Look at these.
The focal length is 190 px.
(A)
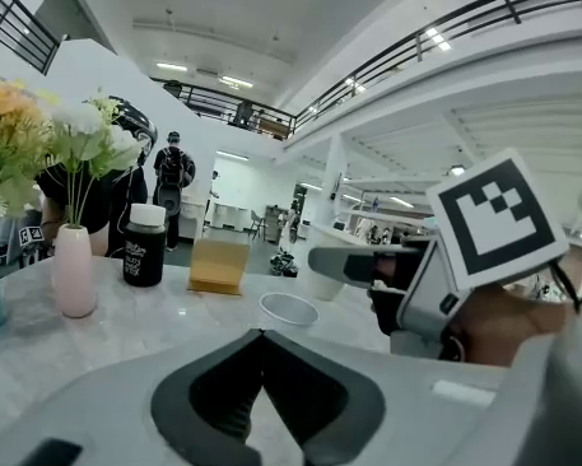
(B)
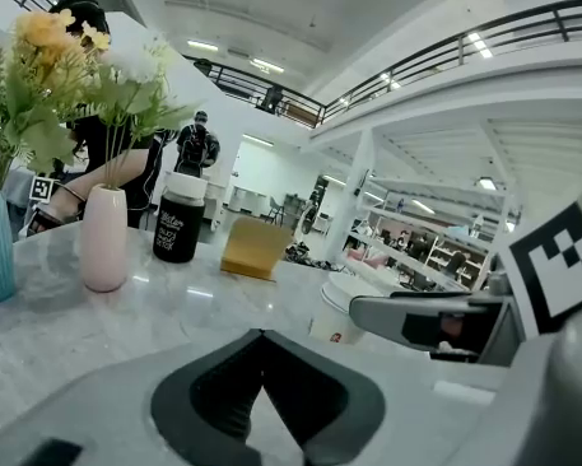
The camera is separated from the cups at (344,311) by 0.18 m.
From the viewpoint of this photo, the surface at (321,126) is 4.29 m away.
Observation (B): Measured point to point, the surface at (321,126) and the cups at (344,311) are 4.91 m apart.
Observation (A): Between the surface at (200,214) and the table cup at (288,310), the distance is 3.01 m.
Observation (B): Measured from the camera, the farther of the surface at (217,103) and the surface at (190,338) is the surface at (217,103).
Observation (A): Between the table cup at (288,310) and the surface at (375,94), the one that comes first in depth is the table cup at (288,310).
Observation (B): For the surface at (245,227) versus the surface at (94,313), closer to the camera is the surface at (94,313).
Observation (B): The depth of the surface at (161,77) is 0.16 m.
